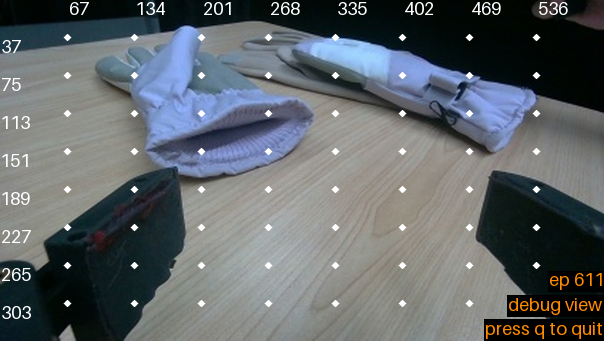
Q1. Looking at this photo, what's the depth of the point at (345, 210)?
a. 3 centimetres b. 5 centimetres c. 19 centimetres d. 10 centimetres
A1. c.

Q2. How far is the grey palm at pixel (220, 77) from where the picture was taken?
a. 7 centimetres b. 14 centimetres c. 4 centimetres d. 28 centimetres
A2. d.

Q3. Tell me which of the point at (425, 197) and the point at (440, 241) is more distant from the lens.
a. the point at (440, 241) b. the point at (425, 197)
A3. b.

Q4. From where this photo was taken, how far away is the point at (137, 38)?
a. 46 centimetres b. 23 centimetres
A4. a.

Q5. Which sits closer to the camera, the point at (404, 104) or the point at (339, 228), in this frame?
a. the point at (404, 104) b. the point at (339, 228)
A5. b.

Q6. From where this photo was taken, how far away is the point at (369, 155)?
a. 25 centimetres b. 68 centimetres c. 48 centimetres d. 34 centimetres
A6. a.

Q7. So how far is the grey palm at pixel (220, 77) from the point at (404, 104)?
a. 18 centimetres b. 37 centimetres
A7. a.

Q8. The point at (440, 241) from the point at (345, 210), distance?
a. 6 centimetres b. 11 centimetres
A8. a.

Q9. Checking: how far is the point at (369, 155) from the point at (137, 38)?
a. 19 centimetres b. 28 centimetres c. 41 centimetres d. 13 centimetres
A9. c.

